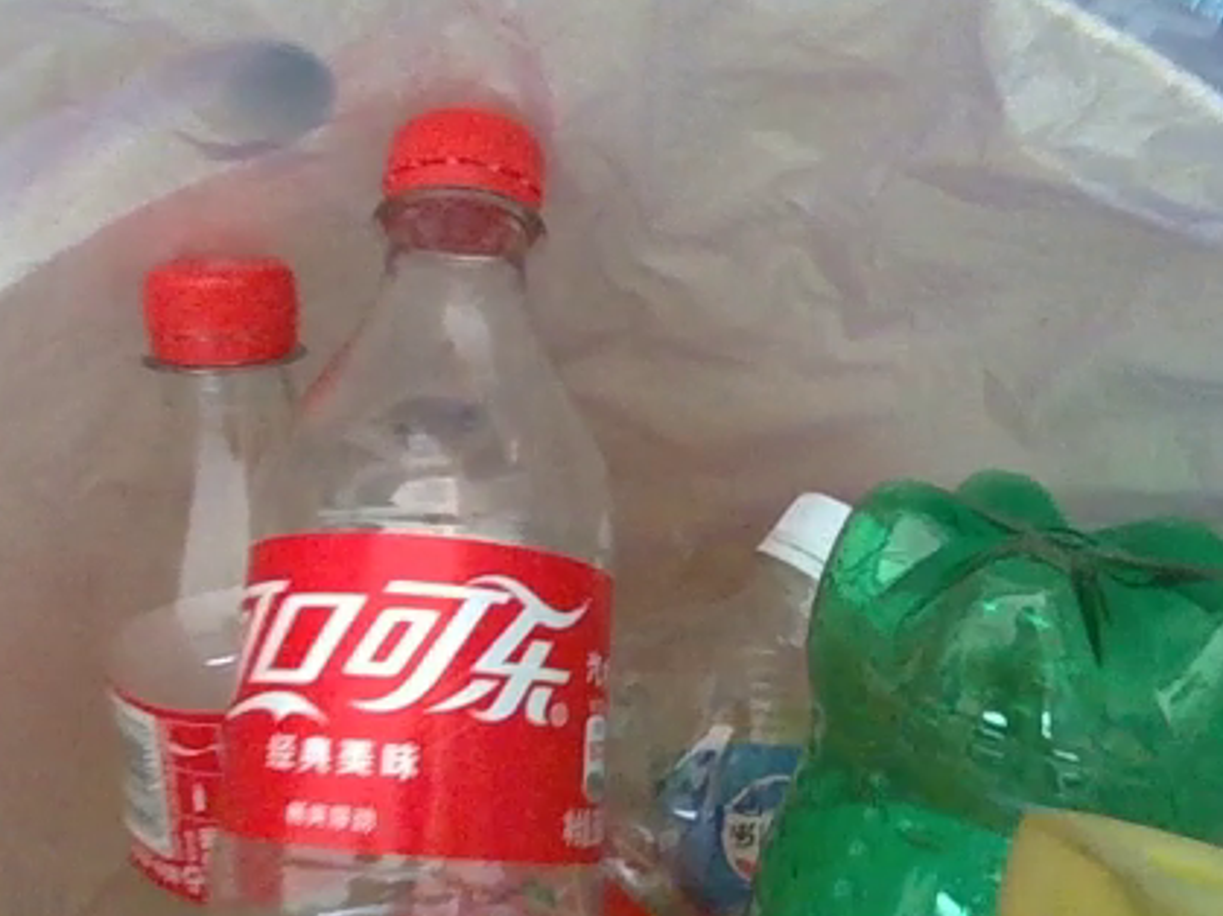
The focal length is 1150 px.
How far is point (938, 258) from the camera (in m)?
0.192
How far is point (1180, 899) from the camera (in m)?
0.074
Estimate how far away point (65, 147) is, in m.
0.202
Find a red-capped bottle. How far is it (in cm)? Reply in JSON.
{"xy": [415, 733], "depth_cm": 16.4}
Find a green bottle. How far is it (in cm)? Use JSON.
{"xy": [1011, 660], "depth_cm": 15.1}
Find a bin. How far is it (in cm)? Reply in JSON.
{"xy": [920, 202], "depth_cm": 18.7}
